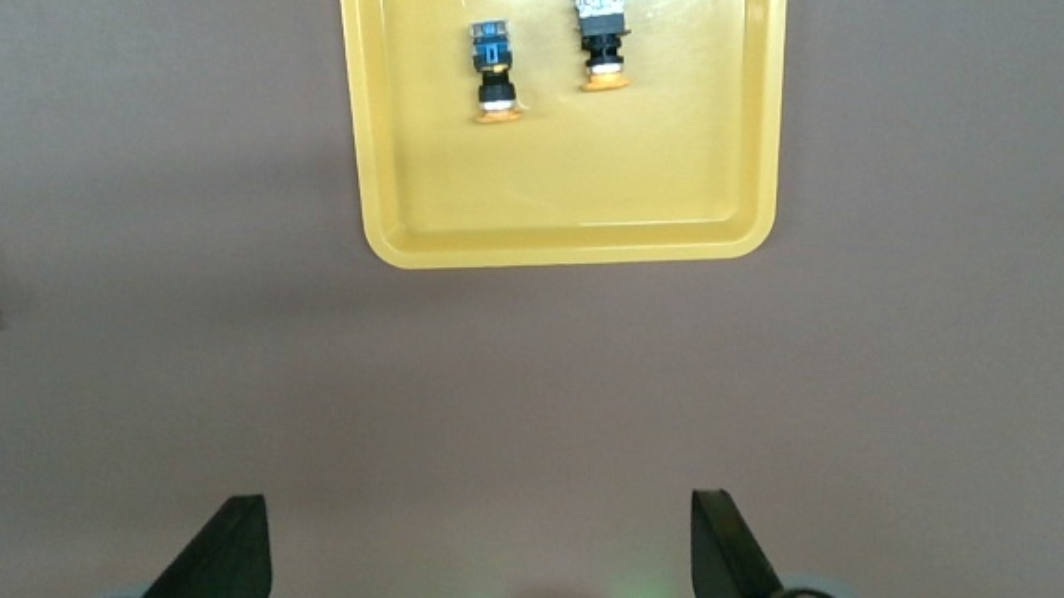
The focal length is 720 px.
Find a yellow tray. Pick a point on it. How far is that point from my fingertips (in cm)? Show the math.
Where the fingertips would meet: pixel (480, 506), depth ~ 16.4 cm
Yellow tray: pixel (385, 95), depth ~ 57.5 cm
Forward = object depth - fingertip depth = 57.5 - 16.4 = 41.1 cm
Right of the fingertips ~ -10.3 cm
Down from the fingertips ~ -17.9 cm
Total distance = sqrt(forward**2 + right**2 + down**2) = sqrt(41.1**2 + (-10.3)**2 + (-17.9)**2) = 46.0 cm
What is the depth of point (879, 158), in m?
0.583
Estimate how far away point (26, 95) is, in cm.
58.5
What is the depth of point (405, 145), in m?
0.591
